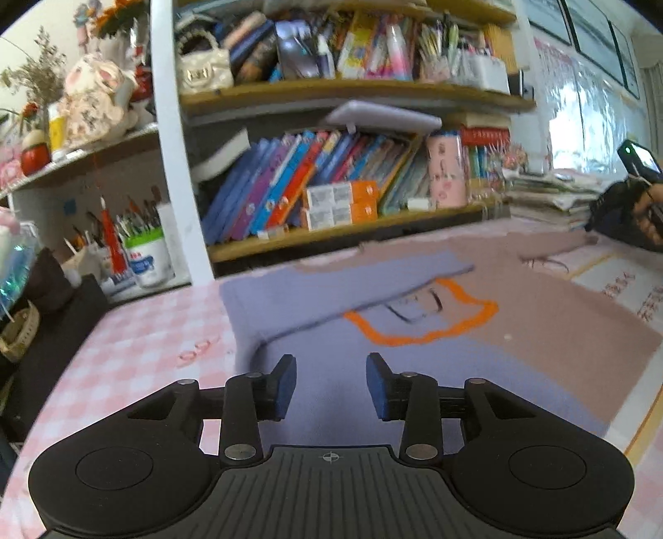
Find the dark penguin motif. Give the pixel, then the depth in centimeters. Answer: I can't see the dark penguin motif here.
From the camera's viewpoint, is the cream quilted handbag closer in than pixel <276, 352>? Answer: Nope
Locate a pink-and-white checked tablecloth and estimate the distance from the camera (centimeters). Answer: <137, 340>, 34.0 cm
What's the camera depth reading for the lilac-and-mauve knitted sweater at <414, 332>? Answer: 27.2 cm
